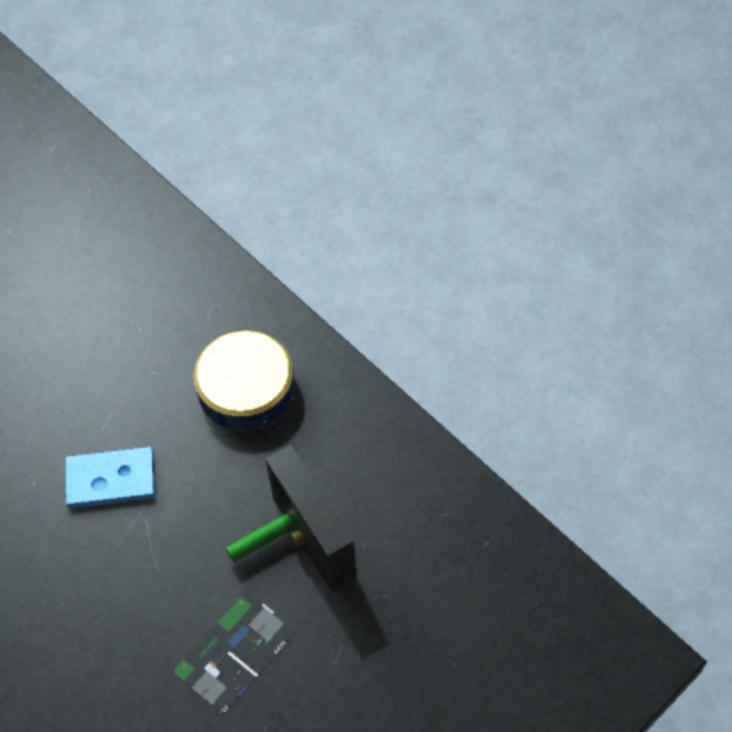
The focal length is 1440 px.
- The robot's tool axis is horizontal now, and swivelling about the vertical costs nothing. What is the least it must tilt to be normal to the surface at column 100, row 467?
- 90 degrees
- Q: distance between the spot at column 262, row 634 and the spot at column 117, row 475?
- 0.188 m
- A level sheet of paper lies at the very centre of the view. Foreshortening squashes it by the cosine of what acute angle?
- 30 degrees
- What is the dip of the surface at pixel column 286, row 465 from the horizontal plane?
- 0 degrees
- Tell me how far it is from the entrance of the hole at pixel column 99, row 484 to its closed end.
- 0.004 m
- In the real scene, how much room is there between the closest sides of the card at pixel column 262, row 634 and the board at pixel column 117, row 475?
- 0.117 m
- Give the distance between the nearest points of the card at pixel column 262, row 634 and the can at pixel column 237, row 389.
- 0.146 m
